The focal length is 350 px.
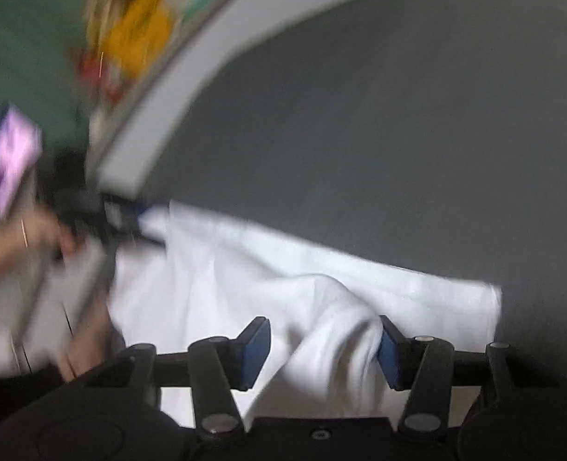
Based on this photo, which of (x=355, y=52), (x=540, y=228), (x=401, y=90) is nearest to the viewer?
(x=540, y=228)

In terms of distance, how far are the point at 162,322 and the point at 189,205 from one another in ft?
0.49

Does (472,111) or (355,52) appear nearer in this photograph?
(472,111)

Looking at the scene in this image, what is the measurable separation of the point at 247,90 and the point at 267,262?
0.32 m

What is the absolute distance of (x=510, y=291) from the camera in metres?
0.12

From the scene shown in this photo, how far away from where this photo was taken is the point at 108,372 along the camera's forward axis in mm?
76

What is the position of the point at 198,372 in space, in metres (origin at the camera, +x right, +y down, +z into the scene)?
(-0.022, 0.034, 0.079)

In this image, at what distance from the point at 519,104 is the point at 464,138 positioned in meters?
0.04

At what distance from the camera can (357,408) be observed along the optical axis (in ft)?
0.41

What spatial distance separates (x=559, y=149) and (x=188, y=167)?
446 mm

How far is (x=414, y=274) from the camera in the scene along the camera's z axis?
159 millimetres

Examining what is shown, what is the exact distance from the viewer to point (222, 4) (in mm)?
740

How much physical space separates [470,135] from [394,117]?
64 millimetres

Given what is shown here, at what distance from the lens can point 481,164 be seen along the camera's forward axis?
0.511 feet

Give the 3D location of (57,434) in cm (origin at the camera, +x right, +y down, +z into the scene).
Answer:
(-4.3, 3.6, 4.6)

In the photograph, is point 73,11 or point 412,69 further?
point 73,11

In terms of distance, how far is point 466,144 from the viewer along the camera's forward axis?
16.8 centimetres

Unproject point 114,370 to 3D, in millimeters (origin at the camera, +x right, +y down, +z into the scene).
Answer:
(-45, 35, 77)

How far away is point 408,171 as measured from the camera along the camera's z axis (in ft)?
0.62

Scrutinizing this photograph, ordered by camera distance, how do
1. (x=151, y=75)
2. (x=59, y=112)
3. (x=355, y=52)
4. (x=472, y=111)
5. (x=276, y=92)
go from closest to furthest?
(x=472, y=111)
(x=355, y=52)
(x=276, y=92)
(x=151, y=75)
(x=59, y=112)

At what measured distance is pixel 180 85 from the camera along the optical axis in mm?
755

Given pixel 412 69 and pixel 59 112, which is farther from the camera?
pixel 59 112

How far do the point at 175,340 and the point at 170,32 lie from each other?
1.08 m
